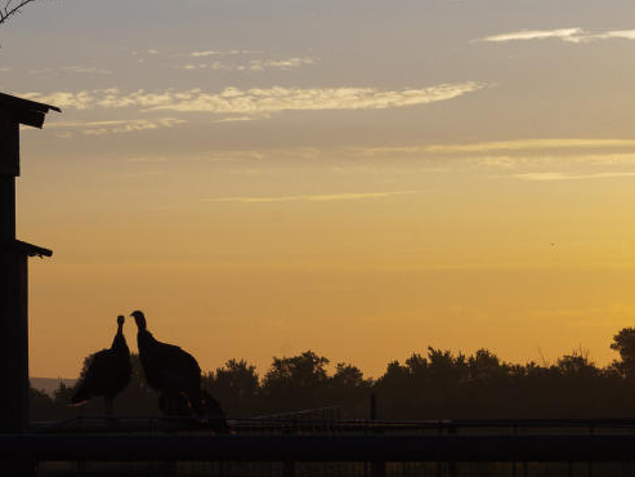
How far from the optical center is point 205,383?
47.3 meters

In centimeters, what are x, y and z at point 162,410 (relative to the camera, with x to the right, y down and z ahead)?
(-183, 203, 1722)

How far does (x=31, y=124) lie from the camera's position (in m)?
14.9

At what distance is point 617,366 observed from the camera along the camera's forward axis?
180 feet

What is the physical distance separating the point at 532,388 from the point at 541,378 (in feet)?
4.64

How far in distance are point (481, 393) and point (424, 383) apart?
3518 mm

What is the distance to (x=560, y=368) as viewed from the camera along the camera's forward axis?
175 feet

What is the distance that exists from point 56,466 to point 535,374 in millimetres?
32245

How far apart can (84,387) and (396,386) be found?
115ft

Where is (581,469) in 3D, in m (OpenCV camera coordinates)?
(3.90, 3.42, 21.95)

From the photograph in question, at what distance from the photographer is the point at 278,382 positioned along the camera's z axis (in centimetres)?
5095

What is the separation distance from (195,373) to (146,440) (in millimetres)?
12037

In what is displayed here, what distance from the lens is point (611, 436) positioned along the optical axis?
4455 millimetres

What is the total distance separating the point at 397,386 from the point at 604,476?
2558 centimetres

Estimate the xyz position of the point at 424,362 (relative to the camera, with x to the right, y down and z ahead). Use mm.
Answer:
(3951, 4605, 54507)

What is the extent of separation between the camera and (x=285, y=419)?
16.1 m

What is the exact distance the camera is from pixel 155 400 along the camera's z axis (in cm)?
4675

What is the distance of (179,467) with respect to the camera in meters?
15.2
